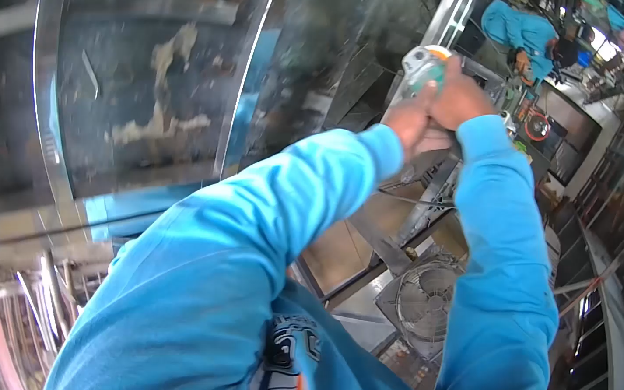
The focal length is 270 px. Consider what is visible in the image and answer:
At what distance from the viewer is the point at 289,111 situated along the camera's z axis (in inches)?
15.74

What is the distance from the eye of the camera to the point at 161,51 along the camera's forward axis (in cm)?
22.2

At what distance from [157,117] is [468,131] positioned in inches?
14.82

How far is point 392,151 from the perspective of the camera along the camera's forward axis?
1.092 ft

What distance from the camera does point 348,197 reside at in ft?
1.028

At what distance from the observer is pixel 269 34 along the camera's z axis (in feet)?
0.771

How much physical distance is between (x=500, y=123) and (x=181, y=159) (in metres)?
0.414

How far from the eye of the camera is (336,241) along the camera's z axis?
1.928 m

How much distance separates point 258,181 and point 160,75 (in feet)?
0.540

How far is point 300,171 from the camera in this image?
285 millimetres

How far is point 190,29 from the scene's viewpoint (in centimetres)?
22.5

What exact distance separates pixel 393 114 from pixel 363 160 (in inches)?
3.44

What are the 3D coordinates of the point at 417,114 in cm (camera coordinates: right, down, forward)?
(14.3, -10.8, 33.5)

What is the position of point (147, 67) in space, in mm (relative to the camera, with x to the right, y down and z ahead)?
(-177, -131, 223)

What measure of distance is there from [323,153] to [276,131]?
0.415 feet

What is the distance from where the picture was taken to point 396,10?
115.1 cm

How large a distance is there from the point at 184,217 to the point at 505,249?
1.063ft

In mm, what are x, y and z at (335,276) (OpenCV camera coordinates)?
(160, 561, 1805)
